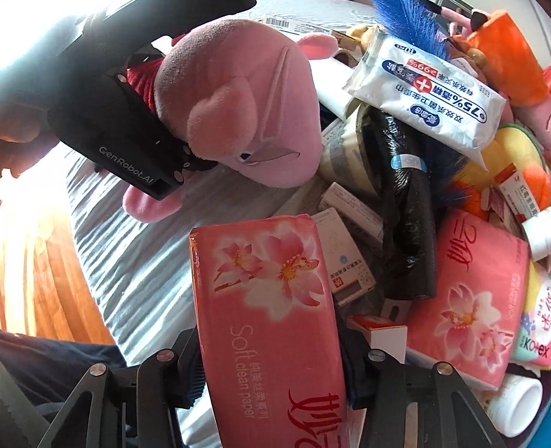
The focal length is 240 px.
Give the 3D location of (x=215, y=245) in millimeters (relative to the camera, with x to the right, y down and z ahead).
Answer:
(-23, 8, 87)

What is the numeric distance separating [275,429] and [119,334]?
153 mm

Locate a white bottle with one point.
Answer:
[517,409]

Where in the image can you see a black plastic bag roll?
(404, 215)

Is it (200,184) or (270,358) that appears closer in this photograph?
(270,358)

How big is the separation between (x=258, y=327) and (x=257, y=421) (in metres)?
0.036

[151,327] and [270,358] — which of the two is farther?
[151,327]

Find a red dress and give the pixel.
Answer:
(144, 80)

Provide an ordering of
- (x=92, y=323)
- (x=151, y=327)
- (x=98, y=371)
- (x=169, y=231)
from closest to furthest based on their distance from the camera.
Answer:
(x=98, y=371)
(x=151, y=327)
(x=169, y=231)
(x=92, y=323)

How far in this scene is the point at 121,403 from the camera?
0.184 ft

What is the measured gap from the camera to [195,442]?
0.118 m

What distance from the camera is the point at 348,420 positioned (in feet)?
0.203

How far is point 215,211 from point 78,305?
120.8 centimetres

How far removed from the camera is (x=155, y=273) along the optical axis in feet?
0.556

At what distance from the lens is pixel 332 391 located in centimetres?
6.6

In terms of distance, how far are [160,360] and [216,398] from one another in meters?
0.025

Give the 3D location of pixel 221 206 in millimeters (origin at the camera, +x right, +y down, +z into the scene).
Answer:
(-43, -15, 188)

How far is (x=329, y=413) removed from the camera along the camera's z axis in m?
0.062

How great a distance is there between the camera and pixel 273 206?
7.40 inches

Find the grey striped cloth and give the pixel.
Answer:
(129, 261)

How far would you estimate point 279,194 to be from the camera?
0.627 feet
